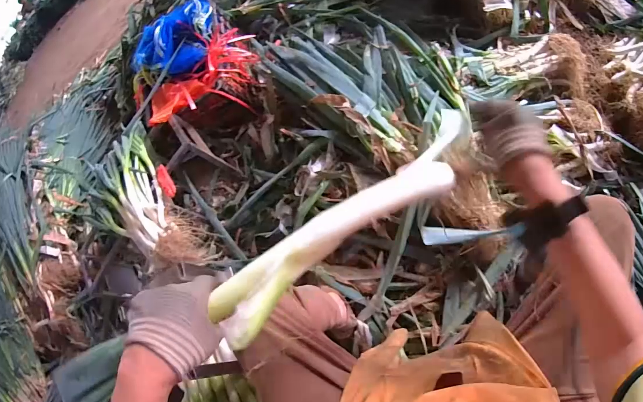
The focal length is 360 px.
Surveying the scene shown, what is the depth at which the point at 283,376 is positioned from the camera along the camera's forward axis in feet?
1.51

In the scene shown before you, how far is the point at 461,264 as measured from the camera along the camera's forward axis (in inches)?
30.55

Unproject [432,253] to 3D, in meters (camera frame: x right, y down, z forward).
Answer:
(0.270, 0.127, 0.836)

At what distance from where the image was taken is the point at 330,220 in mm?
331

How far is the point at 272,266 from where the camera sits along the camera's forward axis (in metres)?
0.32

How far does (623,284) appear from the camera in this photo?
0.24 meters

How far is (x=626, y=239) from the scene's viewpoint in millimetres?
357

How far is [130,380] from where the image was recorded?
0.835ft

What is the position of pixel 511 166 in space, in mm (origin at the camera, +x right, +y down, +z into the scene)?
(192, -40, 326)

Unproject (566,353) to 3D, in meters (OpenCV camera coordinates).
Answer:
(0.308, 0.186, 0.341)

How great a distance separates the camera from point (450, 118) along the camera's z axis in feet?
1.35

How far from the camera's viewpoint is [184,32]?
43.42 inches
